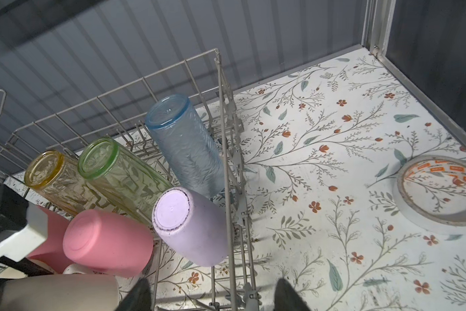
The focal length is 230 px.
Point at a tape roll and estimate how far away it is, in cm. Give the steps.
Pixel: (445, 194)
Endpoints: (434, 232), (458, 159)
Size in pixels = sqrt((458 - 434)**2 + (232 - 159)**2) = 77 px
Actual size ~ 9.5 cm
Depth = focal length * actual size / size in pixels = 230 * 9.5 / 77 = 28.4 cm
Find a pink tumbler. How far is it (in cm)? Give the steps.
Pixel: (106, 242)
Endpoints: (65, 232), (151, 253)
Size in pixels = sqrt((151 - 65)**2 + (253 - 232)**2) = 89 px
Actual size ~ 11.7 cm
Depth = focal length * actual size / size in pixels = 230 * 11.7 / 89 = 30.2 cm
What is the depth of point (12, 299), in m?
0.206
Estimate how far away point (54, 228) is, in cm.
35.5
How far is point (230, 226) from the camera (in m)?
0.198
